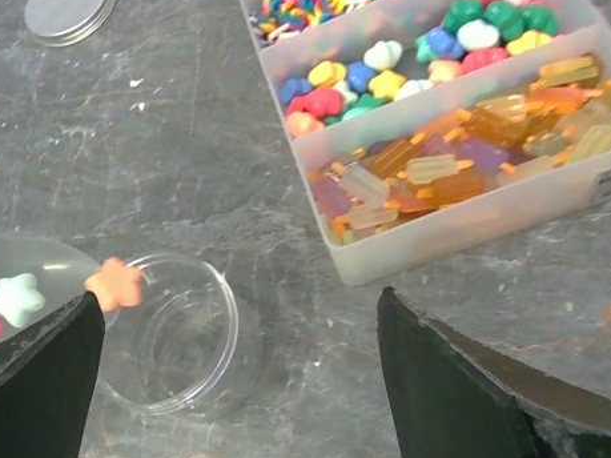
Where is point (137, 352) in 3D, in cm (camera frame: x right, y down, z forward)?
(-10.3, 7.5, 34.2)

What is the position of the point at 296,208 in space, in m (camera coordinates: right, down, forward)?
(-0.007, -0.013, 0.362)

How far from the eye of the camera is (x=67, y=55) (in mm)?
465

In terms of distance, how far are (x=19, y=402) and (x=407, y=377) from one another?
0.250 feet

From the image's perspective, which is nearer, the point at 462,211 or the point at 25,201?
the point at 462,211

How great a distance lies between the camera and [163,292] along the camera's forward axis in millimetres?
356

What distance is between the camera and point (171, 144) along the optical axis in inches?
15.87

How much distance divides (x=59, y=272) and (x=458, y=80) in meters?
0.227

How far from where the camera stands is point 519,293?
1.035 feet

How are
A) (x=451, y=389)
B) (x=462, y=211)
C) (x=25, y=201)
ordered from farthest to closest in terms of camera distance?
(x=25, y=201)
(x=462, y=211)
(x=451, y=389)

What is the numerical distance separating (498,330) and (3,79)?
0.433m

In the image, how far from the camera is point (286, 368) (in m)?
0.322

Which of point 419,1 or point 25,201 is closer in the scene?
point 419,1

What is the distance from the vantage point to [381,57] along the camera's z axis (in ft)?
1.216

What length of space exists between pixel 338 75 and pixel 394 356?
268 millimetres

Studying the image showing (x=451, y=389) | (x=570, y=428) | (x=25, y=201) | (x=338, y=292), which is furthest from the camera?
(x=25, y=201)

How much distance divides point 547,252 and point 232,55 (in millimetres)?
255

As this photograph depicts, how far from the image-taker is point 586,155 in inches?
11.88

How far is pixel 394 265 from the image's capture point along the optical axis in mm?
321

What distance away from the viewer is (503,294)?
12.48 inches

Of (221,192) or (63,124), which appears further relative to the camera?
(63,124)

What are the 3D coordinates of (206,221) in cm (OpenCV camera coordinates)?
(-6.5, -0.5, 37.1)
